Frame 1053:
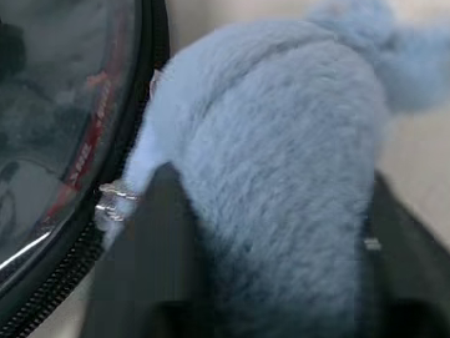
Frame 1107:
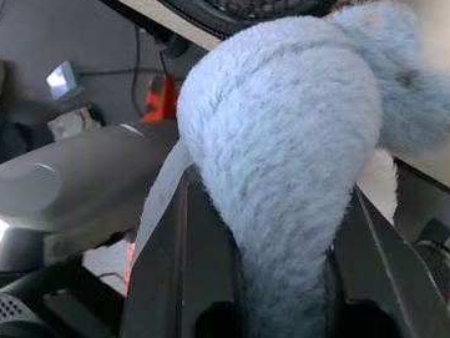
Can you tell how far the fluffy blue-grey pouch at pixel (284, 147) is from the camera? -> 7 cm
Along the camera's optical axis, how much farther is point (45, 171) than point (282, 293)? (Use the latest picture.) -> 28 cm
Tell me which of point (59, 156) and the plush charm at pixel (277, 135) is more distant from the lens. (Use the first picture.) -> Point (59, 156)
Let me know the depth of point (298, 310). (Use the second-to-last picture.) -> 7 cm
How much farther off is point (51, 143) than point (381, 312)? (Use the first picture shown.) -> 9 cm
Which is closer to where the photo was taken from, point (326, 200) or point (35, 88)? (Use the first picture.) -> Point (326, 200)
